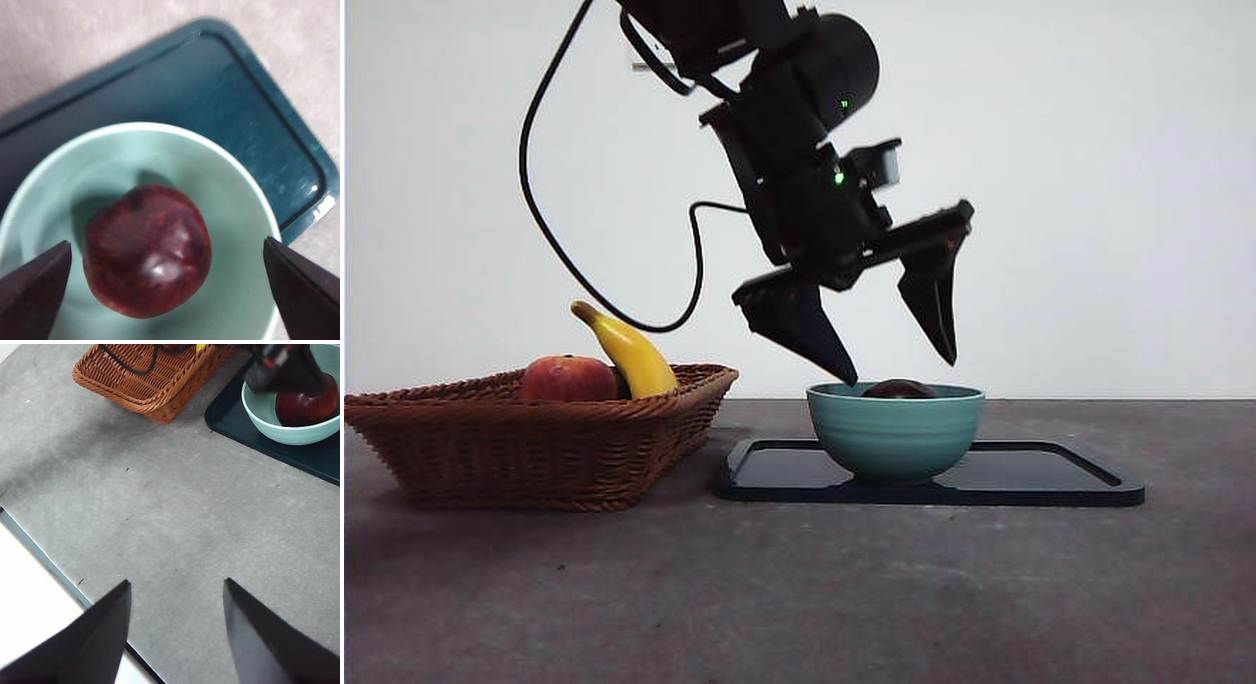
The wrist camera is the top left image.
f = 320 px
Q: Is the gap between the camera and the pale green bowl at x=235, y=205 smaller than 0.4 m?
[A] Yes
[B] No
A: [A]
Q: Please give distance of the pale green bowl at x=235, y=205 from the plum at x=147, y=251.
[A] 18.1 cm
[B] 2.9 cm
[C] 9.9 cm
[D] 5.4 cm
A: [D]
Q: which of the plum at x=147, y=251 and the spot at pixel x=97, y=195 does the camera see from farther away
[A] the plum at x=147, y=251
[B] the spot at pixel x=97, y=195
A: [B]
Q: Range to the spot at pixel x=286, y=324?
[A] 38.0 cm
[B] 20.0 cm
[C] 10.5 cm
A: [C]
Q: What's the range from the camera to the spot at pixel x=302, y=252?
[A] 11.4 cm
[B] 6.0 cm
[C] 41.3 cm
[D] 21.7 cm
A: [D]
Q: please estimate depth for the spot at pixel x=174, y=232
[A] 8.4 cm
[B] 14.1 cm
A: [B]
